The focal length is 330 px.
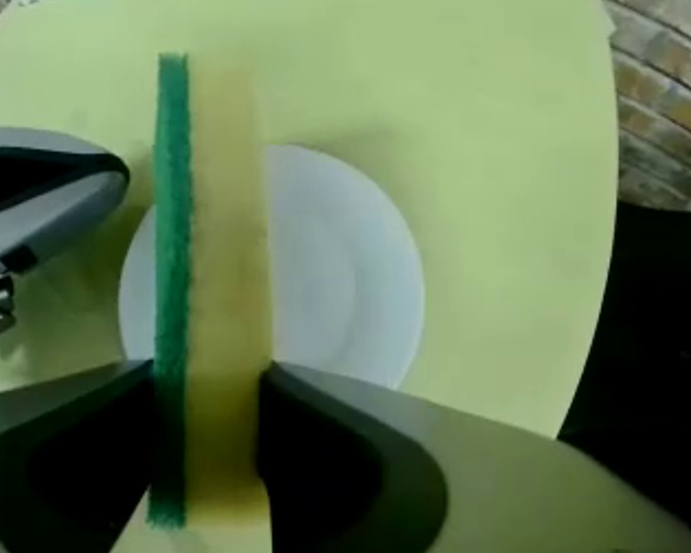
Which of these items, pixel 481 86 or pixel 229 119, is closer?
pixel 229 119

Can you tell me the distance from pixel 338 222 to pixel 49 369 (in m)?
0.203

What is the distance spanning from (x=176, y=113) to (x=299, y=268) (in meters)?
0.097

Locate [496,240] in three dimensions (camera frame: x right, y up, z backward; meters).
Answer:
(0.076, 0.016, -0.174)

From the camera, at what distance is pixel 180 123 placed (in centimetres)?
8.8

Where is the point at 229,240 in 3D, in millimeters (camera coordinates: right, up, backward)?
(-33, 10, -93)

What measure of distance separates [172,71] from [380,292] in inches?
5.10

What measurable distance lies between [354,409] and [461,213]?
0.429 ft

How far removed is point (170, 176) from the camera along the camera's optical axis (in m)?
0.087

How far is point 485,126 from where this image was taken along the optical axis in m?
0.184

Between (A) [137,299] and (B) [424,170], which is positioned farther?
(B) [424,170]

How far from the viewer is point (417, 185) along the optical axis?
17.9 cm

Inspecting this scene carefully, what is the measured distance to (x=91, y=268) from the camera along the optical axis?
0.168 metres

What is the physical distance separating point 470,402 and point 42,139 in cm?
25.4

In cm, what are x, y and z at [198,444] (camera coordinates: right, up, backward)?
(-3.7, -4.9, -8.5)

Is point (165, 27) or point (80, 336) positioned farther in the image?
point (165, 27)

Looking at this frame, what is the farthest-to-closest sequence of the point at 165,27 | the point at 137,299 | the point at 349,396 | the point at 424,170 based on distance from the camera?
the point at 165,27, the point at 424,170, the point at 137,299, the point at 349,396

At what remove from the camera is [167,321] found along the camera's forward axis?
8.4cm

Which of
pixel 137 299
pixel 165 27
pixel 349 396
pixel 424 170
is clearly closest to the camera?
pixel 349 396

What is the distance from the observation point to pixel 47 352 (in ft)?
0.521

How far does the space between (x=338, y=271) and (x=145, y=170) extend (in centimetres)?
14.2

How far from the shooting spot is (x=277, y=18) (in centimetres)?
20.3

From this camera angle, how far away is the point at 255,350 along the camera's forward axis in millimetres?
94
